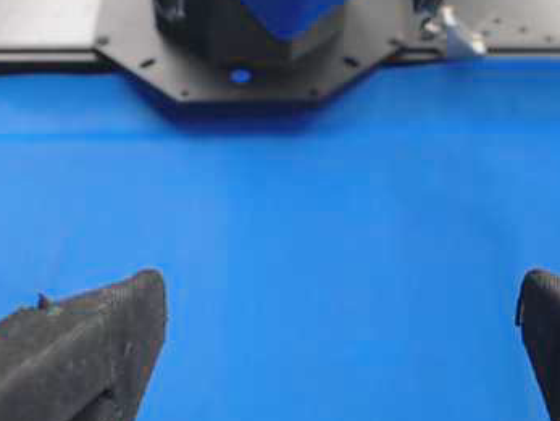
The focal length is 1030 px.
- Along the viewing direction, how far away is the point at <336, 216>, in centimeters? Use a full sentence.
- Looking through the camera, the point at <336, 216> is about 58.2 cm away.
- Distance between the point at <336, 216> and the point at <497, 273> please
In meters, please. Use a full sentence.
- A string stretched from the point at <336, 216> to the point at <497, 273> would measure 0.096 m.
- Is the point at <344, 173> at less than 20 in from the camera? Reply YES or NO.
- NO.
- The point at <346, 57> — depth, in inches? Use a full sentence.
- From the viewpoint of this photo, the point at <346, 57> is 25.4 in away.
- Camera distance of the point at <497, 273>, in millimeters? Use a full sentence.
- The point at <497, 273> is at a depth of 552 mm.
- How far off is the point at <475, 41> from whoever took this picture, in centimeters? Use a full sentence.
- From where the picture was taken, the point at <475, 41> is about 66.1 cm away.
